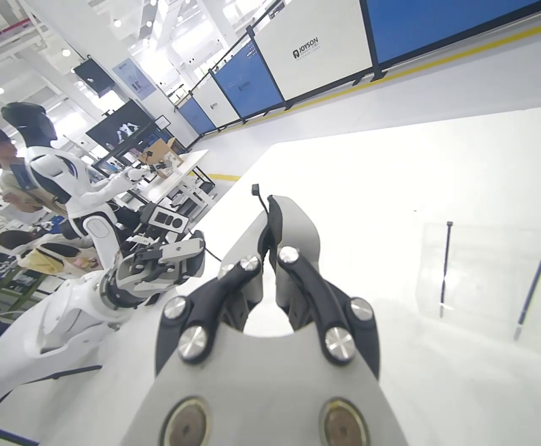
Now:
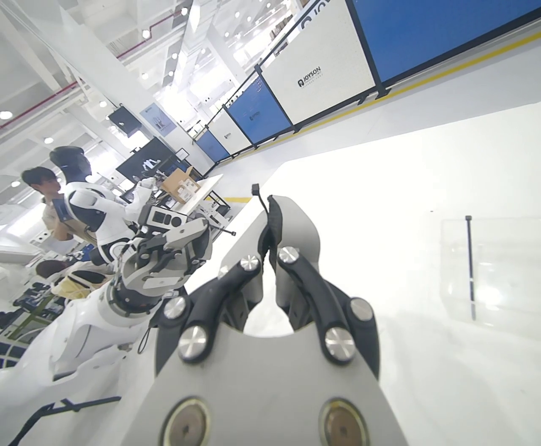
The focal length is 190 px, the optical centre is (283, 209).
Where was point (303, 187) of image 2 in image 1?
[292, 173]
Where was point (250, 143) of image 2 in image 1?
[238, 117]
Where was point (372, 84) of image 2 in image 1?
[370, 65]
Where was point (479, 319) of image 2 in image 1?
[445, 318]
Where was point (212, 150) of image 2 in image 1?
[197, 120]
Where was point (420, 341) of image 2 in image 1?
[393, 333]
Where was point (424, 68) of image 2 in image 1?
[424, 54]
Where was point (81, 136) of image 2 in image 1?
[41, 90]
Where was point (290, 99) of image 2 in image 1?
[284, 71]
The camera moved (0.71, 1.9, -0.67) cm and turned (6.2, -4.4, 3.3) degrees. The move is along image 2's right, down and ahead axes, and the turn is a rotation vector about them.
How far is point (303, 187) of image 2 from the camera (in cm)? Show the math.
In image 1: (292, 173)
Lens distortion: small
With the camera's turn undone = (292, 173) rotated by (-6.2, 4.4, -3.3) degrees = (305, 193)
Disparity in y = 193 - 187 = 6 px, too small to triangulate
Depth by eye ≈ 53.9 cm
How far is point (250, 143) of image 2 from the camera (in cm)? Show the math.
In image 1: (238, 117)
Lens distortion: small
With the camera's turn undone = (238, 117) rotated by (-6.2, 4.4, -3.3) degrees = (250, 145)
Disparity in y = 145 - 143 = 2 px, too small to triangulate
Depth by eye ≈ 366.9 cm
